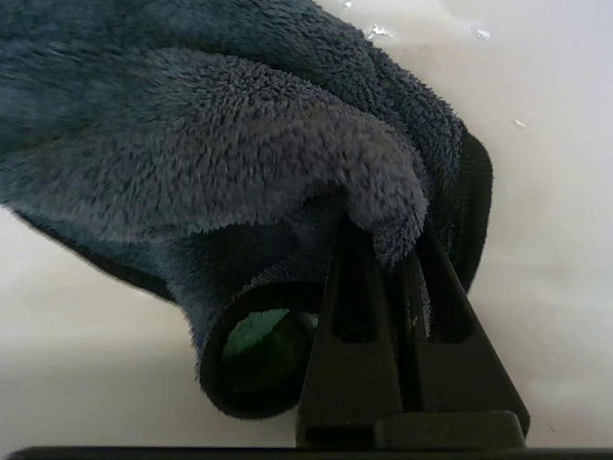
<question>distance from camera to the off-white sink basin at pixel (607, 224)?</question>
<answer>Approximately 5in</answer>
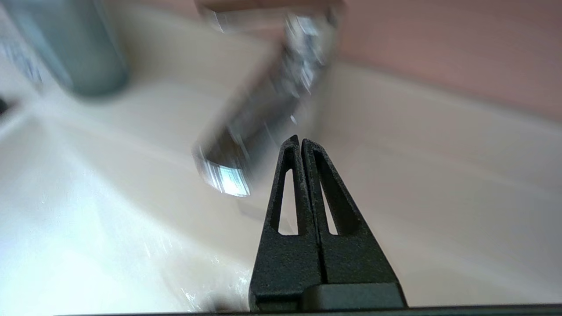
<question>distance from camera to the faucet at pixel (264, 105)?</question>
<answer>Approximately 7in</answer>
